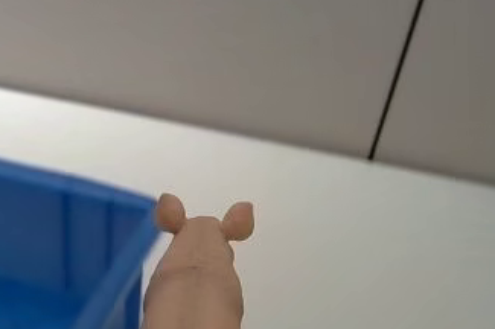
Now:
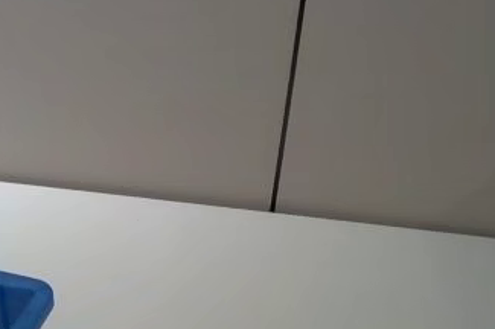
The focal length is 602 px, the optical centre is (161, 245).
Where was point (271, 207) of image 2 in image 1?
[370, 155]
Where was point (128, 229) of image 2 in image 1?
[220, 164]
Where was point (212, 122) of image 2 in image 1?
[321, 57]
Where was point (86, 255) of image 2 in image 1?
[176, 186]
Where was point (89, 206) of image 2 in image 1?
[177, 136]
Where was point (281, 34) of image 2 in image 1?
out of view
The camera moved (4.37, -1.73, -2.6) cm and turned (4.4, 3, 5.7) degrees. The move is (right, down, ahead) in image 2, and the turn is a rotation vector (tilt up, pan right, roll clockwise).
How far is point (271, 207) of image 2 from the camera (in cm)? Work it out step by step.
In image 1: (370, 155)
Lens distortion: small
Corrected for the turn = (370, 155) rotated by (-4.4, -3, -5.7) degrees = (326, 185)
Parallax in x = 326 - 271 = 55 px
Pixels from centre = 326 - 161 = 165 px
Depth = (focal length * move right - pixels from centre * move ahead) / parallax = (602 * 4.37 - 165 * (-2.6)) / 55 = (2630.74 - (-429)) / 55 = 3059.74 / 55 = 55.6 cm
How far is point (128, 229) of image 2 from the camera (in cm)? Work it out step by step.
In image 1: (220, 164)
Lens distortion: small
Corrected for the turn = (220, 164) rotated by (-4.4, -3, -5.7) degrees = (182, 207)
Parallax in x = 182 - 128 = 54 px
Pixels from centre = 182 - 161 = 21 px
Depth = (focal length * move right - pixels from centre * move ahead) / parallax = (602 * 4.37 - 21 * (-2.6)) / 54 = (2630.74 - (-54.6)) / 54 = 2685.34 / 54 = 49.7 cm
